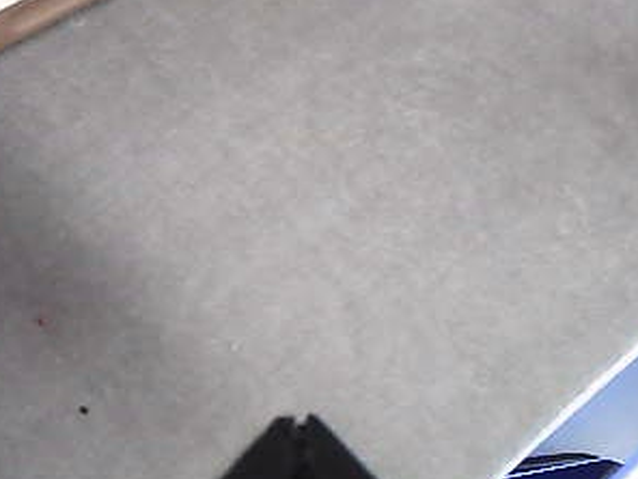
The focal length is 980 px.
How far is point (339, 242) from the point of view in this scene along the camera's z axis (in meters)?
0.375

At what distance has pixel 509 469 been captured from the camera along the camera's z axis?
0.350m

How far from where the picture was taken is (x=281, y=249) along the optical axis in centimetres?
37.2

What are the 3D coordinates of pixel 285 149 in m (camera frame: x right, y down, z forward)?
(-0.013, -0.036, 0.387)

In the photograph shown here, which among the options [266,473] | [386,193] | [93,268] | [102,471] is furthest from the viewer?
[386,193]

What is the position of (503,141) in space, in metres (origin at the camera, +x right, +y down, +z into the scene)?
(0.075, -0.040, 0.401)

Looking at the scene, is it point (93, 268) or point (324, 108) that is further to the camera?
point (324, 108)

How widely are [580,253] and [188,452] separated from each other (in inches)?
6.68

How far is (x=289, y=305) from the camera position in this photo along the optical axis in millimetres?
364

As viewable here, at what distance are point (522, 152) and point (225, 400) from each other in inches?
6.21

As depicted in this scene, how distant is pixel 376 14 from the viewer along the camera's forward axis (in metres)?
0.416

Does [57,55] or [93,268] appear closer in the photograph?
[93,268]

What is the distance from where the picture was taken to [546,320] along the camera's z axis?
374 mm

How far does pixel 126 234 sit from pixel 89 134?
4.4 centimetres

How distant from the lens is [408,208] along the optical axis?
38.5 cm

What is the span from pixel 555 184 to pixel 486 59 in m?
0.062

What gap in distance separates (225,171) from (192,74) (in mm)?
45

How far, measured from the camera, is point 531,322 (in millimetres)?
373

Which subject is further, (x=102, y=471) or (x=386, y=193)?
(x=386, y=193)

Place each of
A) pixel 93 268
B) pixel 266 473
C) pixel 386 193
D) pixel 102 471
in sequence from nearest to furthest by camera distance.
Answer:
1. pixel 266 473
2. pixel 102 471
3. pixel 93 268
4. pixel 386 193

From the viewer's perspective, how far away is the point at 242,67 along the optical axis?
399mm

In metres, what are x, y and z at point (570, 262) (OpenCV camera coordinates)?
(0.098, 0.009, 0.384)

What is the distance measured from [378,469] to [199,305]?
88 millimetres
